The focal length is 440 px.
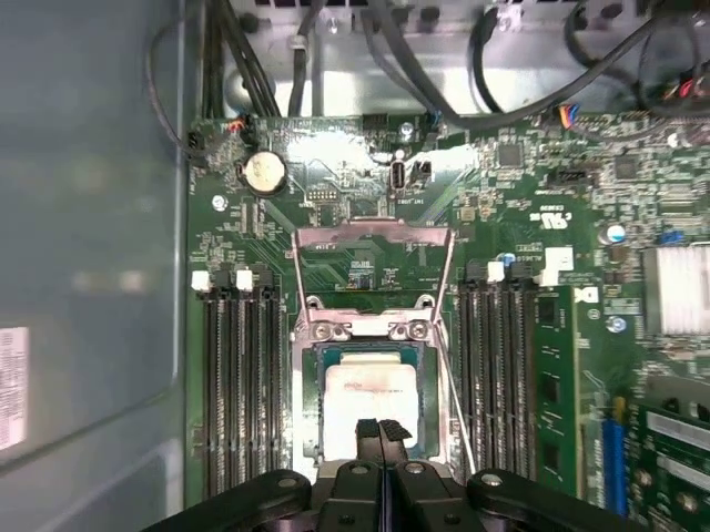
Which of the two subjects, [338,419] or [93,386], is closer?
[93,386]

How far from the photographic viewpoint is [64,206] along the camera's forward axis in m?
0.132

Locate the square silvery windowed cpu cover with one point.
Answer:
(371, 229)

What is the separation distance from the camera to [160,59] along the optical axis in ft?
0.644

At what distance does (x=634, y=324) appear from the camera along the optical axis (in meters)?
0.214

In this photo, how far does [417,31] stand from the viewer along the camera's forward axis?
0.787 ft

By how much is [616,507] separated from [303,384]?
157mm

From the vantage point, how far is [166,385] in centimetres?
20.0

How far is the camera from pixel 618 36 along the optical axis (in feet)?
0.786

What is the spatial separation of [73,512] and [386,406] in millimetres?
124

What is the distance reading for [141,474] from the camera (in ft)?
0.583

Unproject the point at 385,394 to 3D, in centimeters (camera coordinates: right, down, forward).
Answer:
(1.5, 5.7, 20.5)

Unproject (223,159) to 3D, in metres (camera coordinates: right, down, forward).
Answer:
(-0.065, -0.057, 0.223)

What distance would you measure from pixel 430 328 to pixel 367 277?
39 millimetres

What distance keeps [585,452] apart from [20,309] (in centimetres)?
23.4

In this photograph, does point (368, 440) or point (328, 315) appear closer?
point (368, 440)

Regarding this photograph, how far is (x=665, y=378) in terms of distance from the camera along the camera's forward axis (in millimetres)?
179
